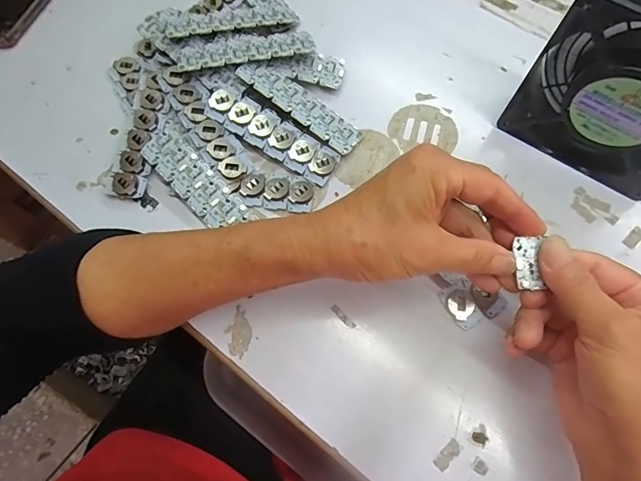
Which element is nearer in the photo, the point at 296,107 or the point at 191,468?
the point at 296,107

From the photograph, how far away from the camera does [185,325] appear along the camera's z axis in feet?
0.877

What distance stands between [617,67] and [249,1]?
0.295m

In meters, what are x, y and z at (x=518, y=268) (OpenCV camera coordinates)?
(0.109, 0.015, 0.226)

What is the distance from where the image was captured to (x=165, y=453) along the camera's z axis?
1.340ft

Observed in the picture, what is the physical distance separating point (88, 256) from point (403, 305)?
7.76 inches

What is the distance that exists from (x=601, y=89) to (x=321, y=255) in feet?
0.680

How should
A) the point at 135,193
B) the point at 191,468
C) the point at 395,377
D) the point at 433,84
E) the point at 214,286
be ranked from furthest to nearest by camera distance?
the point at 191,468
the point at 433,84
the point at 135,193
the point at 395,377
the point at 214,286

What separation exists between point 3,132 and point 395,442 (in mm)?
436

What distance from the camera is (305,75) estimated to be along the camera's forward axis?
13.17 inches

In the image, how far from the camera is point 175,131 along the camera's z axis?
0.313 metres

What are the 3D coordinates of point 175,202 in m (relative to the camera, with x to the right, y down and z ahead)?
(-0.108, -0.028, 0.305)

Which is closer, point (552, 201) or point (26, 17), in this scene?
point (552, 201)

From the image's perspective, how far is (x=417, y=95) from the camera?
1.117 feet

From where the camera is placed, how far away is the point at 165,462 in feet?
1.308

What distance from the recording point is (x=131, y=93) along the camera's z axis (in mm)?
334

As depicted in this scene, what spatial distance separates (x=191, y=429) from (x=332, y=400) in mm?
368

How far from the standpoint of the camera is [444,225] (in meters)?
0.239

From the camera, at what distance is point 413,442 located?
249 millimetres

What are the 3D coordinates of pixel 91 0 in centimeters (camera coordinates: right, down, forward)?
(-22.7, -23.8, 40.5)

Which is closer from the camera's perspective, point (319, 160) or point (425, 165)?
point (425, 165)

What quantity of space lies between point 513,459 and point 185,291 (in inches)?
8.55

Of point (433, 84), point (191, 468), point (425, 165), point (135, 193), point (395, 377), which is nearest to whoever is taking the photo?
point (425, 165)
